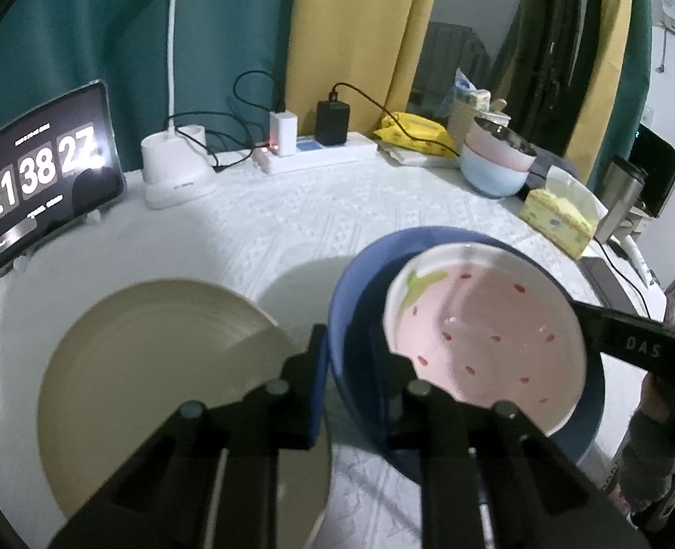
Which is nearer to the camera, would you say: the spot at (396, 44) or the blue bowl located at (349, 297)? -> blue bowl located at (349, 297)
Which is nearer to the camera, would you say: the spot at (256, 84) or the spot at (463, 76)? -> spot at (256, 84)
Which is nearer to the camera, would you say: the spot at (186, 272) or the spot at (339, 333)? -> spot at (339, 333)
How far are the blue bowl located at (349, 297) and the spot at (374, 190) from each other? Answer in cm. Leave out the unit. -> 26.7
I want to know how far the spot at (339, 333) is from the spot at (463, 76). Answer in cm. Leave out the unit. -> 57.7
